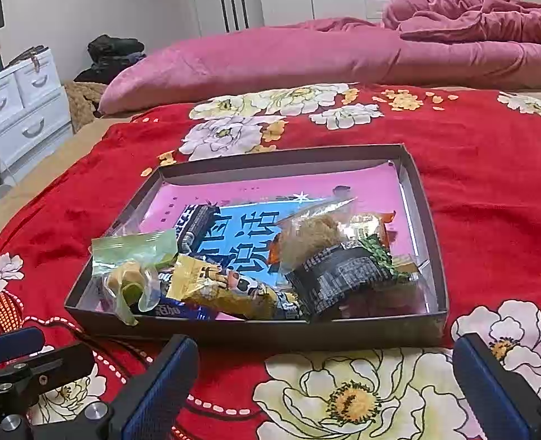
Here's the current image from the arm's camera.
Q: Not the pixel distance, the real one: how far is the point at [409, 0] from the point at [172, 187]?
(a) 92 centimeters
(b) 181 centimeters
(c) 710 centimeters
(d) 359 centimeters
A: a
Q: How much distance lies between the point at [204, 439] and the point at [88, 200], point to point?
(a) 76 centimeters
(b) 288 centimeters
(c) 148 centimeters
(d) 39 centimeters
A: d
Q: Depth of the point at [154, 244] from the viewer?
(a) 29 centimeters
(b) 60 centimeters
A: a
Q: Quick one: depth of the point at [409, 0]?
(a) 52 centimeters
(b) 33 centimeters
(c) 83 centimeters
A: c
